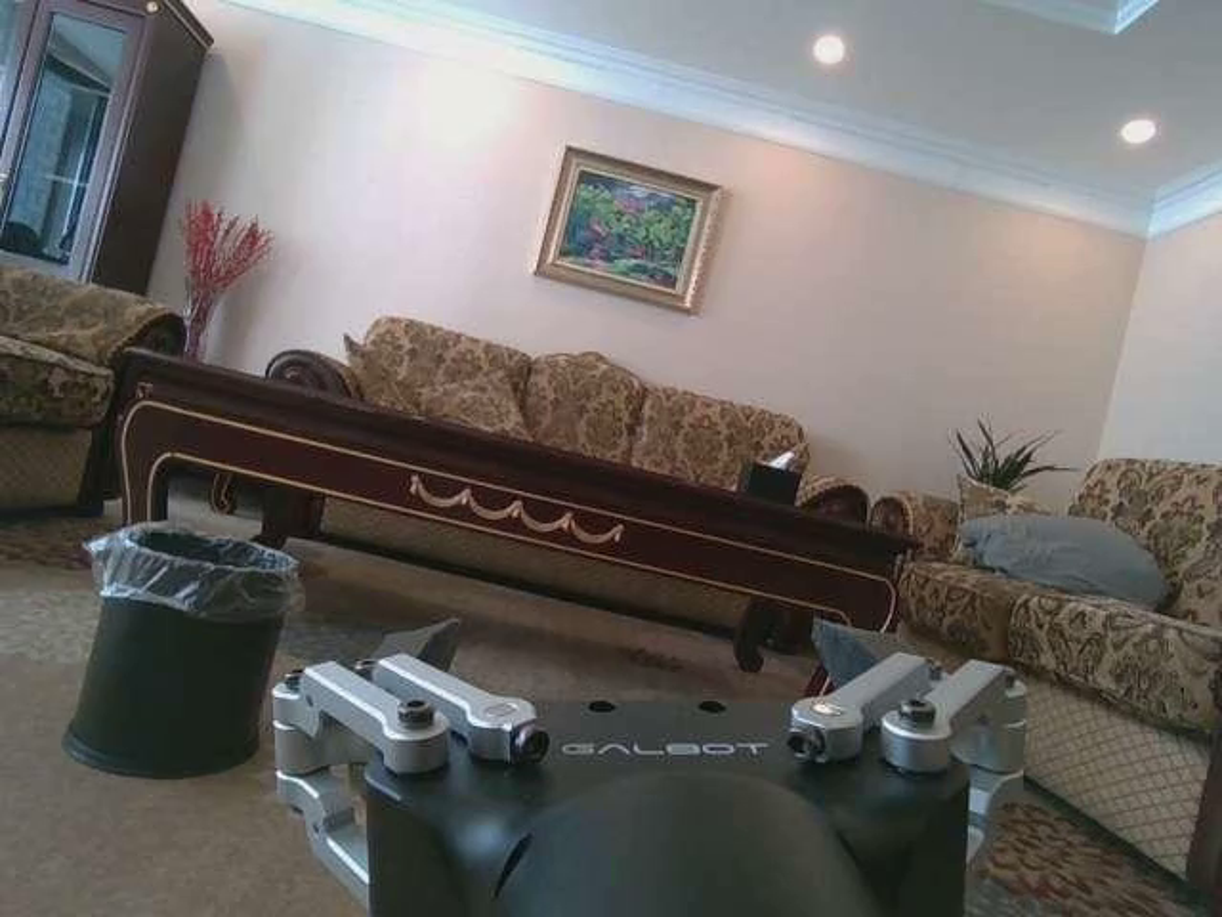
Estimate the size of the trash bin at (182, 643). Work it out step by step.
Actual size: about 33.6 cm
Edges: (168, 776), (195, 531)
Size in pixels = sqrt((195 - 168)^2 + (776 - 531)^2) = 246 px
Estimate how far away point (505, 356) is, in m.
3.341
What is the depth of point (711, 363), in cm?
366.1
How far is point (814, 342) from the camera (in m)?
3.681
